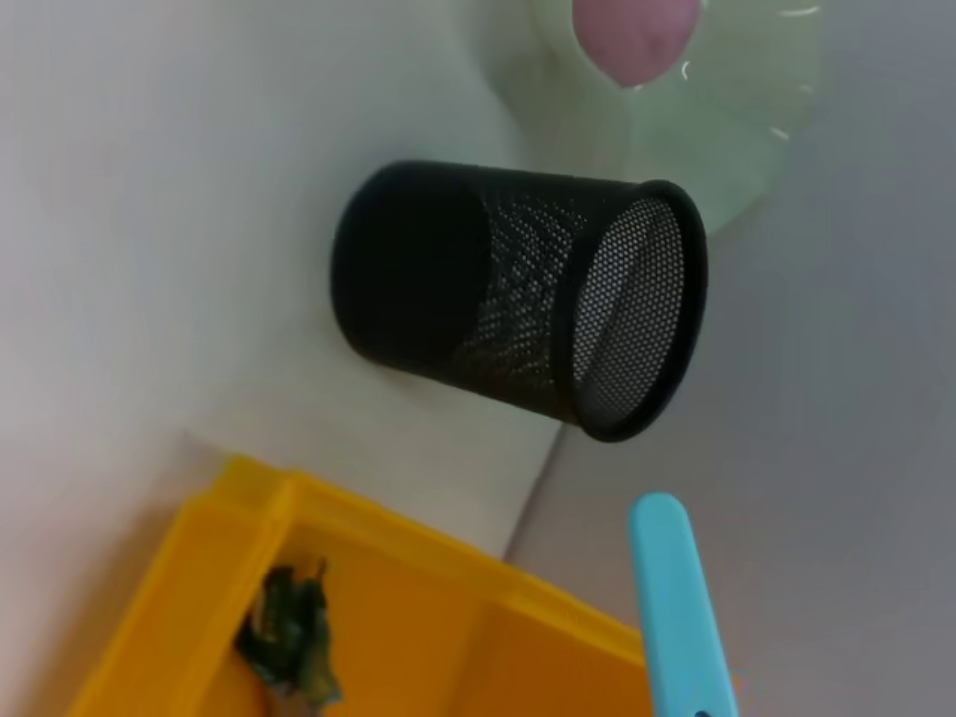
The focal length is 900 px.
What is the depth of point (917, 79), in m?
0.424
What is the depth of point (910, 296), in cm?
38.8
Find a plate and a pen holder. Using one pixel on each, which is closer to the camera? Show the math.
Plate: pixel (747, 105), depth ≈ 44.3 cm
Pen holder: pixel (523, 299), depth ≈ 26.7 cm
Compare the depths: 26.7 < 44.3
Closer to the camera: pen holder
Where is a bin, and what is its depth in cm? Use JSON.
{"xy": [375, 599], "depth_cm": 36.9}
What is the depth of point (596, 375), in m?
0.296
